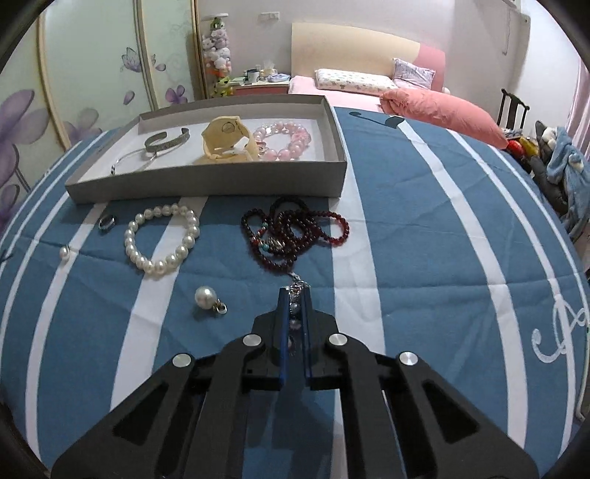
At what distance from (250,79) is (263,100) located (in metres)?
1.727

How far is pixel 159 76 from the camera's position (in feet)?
3.504

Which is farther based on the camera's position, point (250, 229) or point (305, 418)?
point (250, 229)

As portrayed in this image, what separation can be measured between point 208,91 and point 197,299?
2276 mm

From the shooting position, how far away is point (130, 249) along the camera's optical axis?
0.456 feet

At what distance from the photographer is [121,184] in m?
0.166

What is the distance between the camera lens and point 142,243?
152 millimetres

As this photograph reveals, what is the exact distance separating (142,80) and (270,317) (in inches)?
65.32

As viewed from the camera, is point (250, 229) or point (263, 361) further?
point (250, 229)

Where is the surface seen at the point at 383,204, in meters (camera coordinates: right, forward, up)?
(0.075, 0.181, 0.029)

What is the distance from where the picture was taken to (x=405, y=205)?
0.595 feet

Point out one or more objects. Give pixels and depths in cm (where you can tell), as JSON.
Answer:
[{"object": "grey tray", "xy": [207, 182], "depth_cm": 17.1}, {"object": "pearl pendant", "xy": [207, 297], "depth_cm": 11.7}, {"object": "pink bead bracelet", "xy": [284, 140]}, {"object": "white pearl bracelet", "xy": [162, 240]}, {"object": "small silver pearl charm", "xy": [296, 289]}, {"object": "dark ring", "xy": [108, 222]}]

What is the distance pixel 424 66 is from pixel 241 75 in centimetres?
171.3

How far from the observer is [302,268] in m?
0.141

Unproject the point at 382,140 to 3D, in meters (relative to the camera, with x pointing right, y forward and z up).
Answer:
(0.116, 0.265, 0.131)

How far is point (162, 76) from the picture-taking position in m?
1.093

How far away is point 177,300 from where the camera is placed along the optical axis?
0.124m

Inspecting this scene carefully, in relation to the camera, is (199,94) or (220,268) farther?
(199,94)
